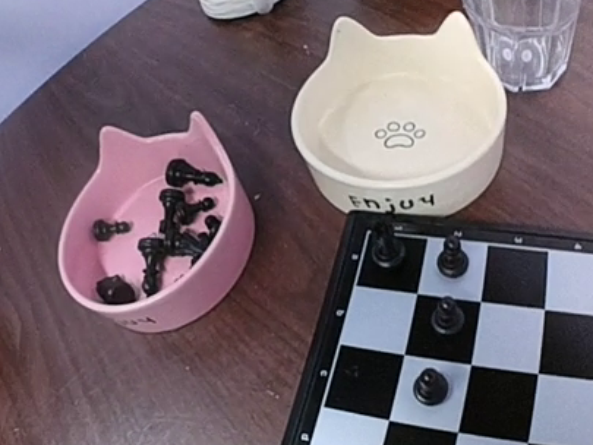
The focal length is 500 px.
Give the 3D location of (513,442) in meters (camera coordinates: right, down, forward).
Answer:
(0.093, 0.093, 0.184)

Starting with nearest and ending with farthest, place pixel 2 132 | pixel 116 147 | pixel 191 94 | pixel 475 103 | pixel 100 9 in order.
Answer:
pixel 475 103
pixel 116 147
pixel 191 94
pixel 2 132
pixel 100 9

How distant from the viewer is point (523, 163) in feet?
0.908

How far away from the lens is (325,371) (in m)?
0.229

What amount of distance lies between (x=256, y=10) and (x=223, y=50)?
0.055 meters

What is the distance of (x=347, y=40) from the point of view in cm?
30.9

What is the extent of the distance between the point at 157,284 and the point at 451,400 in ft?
0.597

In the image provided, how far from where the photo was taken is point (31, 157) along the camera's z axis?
44.4 cm

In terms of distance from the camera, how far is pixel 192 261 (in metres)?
0.281

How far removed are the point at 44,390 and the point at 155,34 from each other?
373 millimetres

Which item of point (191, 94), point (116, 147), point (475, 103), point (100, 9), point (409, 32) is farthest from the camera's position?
point (100, 9)

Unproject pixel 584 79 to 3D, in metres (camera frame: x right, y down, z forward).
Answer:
(0.200, -0.101, 0.296)

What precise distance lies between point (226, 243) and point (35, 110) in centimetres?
36.4

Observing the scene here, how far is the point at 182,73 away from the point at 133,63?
0.079 meters

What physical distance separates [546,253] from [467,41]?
0.137 meters

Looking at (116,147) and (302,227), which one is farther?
(116,147)

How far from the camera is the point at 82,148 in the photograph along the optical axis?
1.372 ft

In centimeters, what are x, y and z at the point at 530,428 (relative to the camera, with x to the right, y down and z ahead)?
(10.2, 8.7, 18.5)

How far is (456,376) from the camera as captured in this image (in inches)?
8.19

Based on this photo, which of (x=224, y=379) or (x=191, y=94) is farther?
(x=191, y=94)

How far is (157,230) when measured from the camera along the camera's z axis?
31.8 centimetres

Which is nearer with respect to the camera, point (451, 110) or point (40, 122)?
point (451, 110)

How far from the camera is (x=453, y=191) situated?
25.5 centimetres
